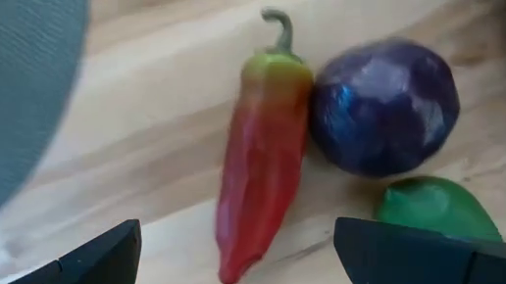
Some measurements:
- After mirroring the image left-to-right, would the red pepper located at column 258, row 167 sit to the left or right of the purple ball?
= right
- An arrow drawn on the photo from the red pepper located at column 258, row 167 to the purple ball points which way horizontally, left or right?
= right
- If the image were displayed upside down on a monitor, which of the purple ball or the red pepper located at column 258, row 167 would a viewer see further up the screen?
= the red pepper
